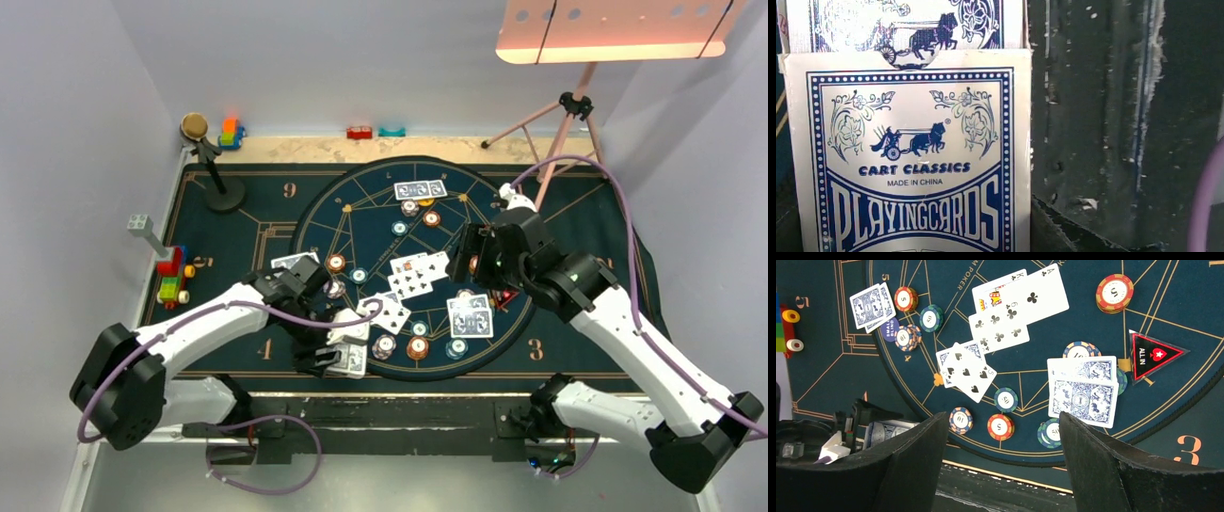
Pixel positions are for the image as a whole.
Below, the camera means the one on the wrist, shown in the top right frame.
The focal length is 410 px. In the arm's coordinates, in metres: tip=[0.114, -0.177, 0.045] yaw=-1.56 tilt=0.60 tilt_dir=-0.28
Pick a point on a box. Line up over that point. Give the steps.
Box: at (913, 181)
Where the gripper would land: (920, 193)
Error right in the picture ≈ -0.009 m
Error up in the picture ≈ 0.024 m
Picture right, in the arm's axes = (cos(yaw), sin(yaw)) = (cos(-1.56), sin(-1.56)) = (0.011, -1.000)
Picture up, in the arm's axes = (-sin(yaw), cos(yaw)) = (1.000, 0.011)
Move = error right × picture right + error up × picture up = -0.009 × (0.011, -1.000) + 0.024 × (1.000, 0.011) = (0.024, 0.009) m
New position = tip + move = (0.114, -0.177) + (0.024, 0.009) = (0.138, -0.168) m
Distance to move = √(0.024² + 0.009²) = 0.026 m
Lined up before the move (within 0.02 m)? 0.026 ≥ 0.02, so no
